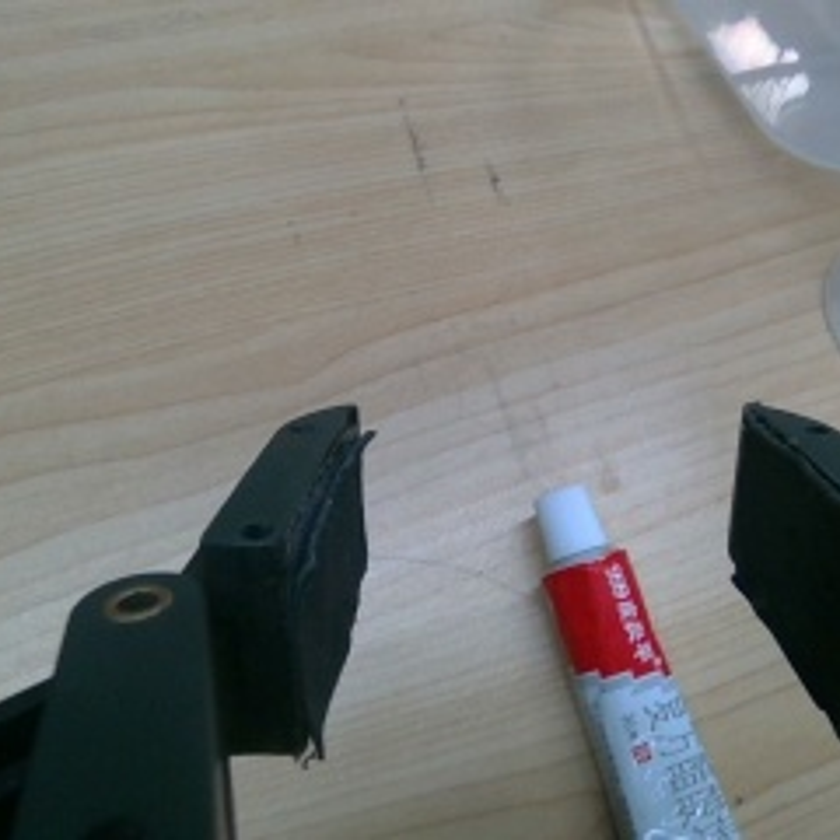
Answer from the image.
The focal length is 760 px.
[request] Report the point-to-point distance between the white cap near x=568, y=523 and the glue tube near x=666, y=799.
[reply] 6.2 cm
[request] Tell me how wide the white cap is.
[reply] 1.3 cm
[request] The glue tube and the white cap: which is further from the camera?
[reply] the white cap
